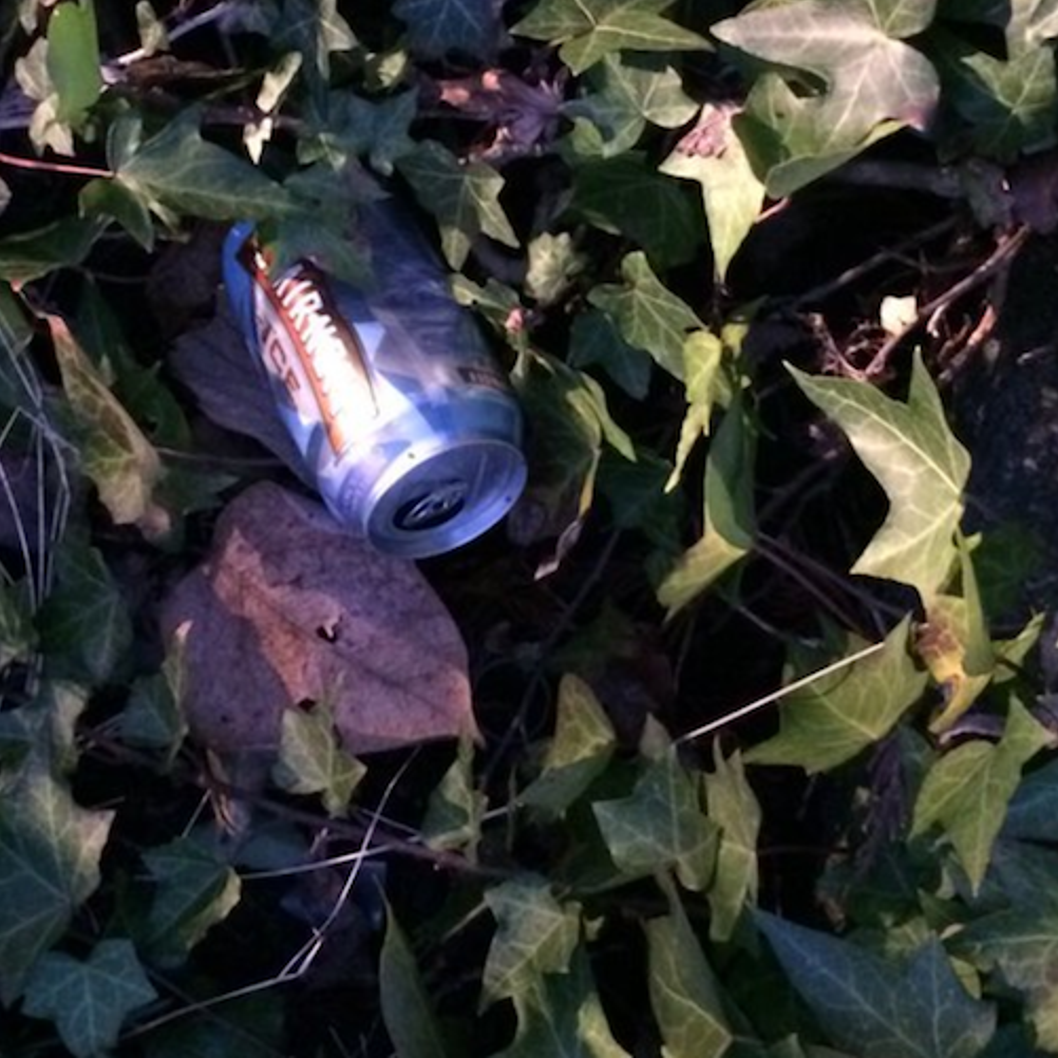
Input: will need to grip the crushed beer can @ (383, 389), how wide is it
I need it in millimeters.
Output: Somewhere near 65 millimeters.
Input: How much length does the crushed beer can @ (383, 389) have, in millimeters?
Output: It measures roughly 117 millimeters.
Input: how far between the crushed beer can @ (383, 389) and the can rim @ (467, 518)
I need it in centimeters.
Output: I get 5.5 centimeters.
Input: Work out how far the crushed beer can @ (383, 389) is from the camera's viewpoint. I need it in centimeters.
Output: 83.8 centimeters or so.
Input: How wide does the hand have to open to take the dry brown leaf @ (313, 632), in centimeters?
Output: 7.2 centimeters, roughly.
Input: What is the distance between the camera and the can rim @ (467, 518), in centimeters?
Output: It's 86.7 centimeters away.
